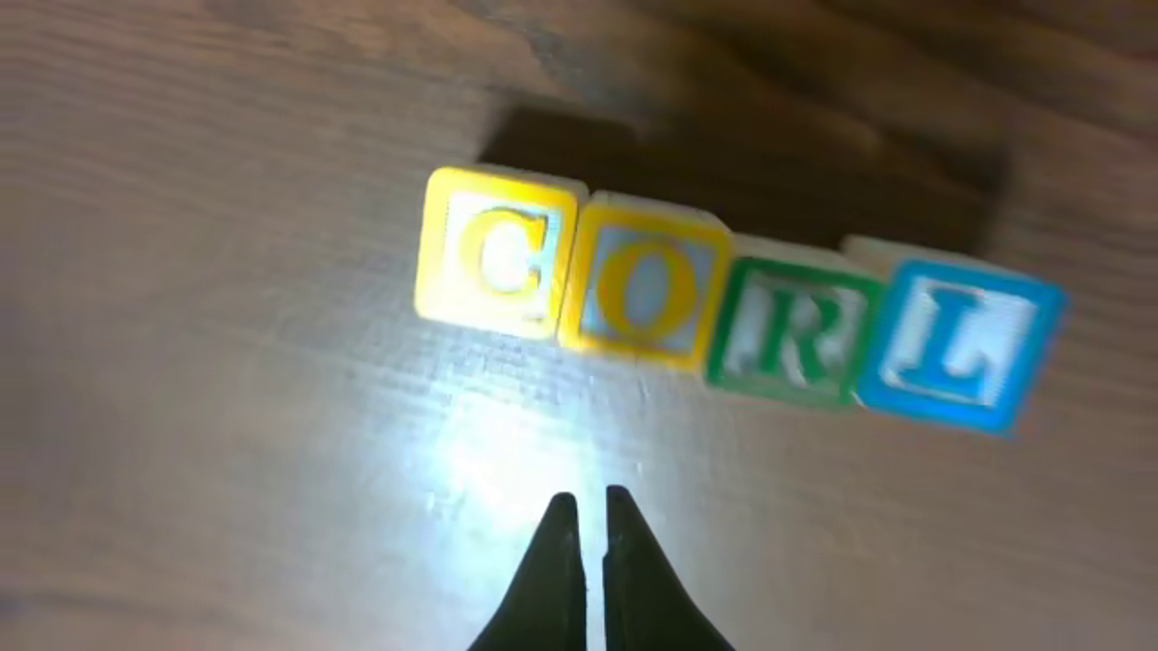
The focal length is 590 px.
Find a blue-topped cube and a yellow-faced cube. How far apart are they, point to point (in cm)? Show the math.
Blue-topped cube: at (967, 324), depth ≈ 11.0 cm
Yellow-faced cube: at (654, 245), depth ≈ 11.2 cm
Offset in the image plane ≈ 6.1 cm
Depth offset = 11.2 - 11.0 = 0.2 cm
Distance = √(offset in the image plane² + depth offset²) = √(6.1² + 0.2²) = 6.1 cm
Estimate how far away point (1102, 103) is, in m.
0.124
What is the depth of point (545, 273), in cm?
11.6
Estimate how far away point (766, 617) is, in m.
0.168
